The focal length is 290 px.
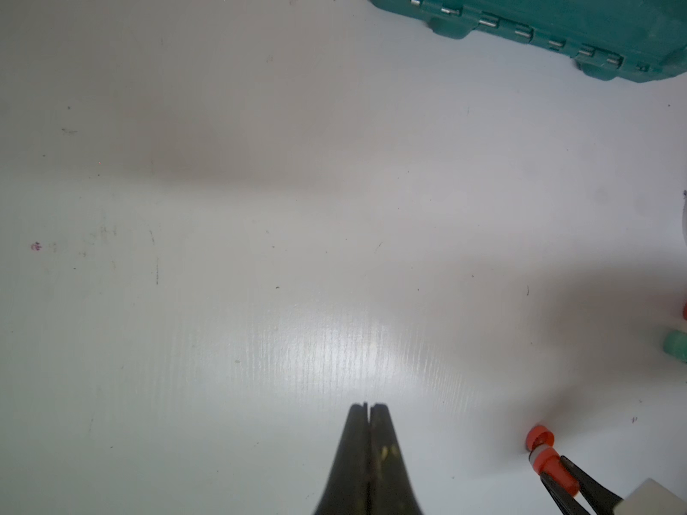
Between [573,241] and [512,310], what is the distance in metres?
0.08

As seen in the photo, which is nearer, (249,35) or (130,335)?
(249,35)

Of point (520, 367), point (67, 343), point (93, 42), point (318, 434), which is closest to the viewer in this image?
point (93, 42)

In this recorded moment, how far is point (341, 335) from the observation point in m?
0.21

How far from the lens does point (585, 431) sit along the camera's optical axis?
0.900 feet

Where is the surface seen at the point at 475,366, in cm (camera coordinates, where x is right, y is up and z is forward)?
(11.4, -8.7, 23.6)

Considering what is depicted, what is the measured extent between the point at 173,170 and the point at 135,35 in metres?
0.06

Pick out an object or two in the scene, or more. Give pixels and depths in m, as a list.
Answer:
- cap (539, 435): 0.260 m

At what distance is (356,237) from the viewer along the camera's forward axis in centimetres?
19.8

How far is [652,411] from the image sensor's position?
288mm

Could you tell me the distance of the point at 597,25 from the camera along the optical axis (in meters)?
0.15

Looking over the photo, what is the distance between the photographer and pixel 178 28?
162 millimetres

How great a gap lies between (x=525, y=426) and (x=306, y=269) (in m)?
0.25

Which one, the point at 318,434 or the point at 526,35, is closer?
the point at 526,35

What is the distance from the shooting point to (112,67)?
0.531ft

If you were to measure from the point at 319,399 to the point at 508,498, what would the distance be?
228 mm

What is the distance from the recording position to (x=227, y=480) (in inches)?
8.58

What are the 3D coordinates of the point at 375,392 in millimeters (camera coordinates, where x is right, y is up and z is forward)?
(27, -99, 224)
